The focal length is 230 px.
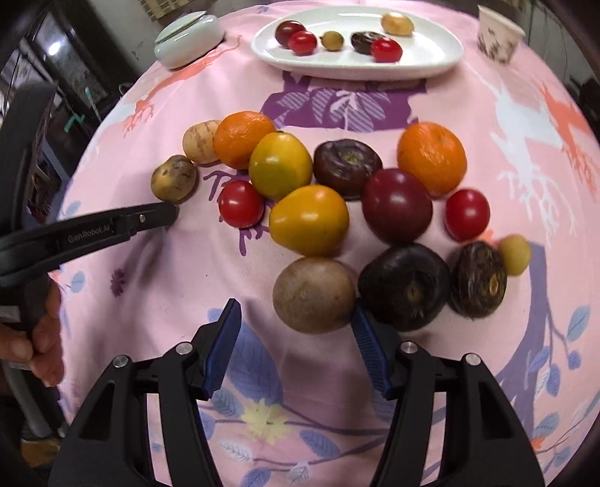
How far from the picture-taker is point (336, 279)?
0.10m

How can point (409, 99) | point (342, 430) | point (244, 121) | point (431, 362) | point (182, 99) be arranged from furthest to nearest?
point (182, 99), point (409, 99), point (244, 121), point (342, 430), point (431, 362)

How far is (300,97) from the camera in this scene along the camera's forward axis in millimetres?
180

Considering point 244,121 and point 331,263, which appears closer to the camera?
point 331,263

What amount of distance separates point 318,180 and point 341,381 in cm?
11.7

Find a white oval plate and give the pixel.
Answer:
[431,60]

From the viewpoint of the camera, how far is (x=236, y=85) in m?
0.21

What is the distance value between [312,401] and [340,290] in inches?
2.73

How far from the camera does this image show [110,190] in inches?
8.29

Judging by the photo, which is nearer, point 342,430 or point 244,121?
point 342,430

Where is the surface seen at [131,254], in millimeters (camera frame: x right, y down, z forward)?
(-151, 8, 170)

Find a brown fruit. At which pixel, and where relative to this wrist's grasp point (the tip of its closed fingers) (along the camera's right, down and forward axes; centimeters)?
(314,295), offset (0.6, -1.4, -2.9)

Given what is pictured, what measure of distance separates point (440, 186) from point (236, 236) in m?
0.13

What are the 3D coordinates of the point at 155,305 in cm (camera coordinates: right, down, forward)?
(-10.9, 4.6, 14.9)

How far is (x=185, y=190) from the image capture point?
0.525 ft

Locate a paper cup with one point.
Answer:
[497,33]

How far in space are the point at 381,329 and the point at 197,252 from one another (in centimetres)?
13.1

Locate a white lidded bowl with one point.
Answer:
(189, 38)

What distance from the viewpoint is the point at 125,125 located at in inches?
10.19

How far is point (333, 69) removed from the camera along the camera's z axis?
0.14 m

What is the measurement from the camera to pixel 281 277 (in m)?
0.11
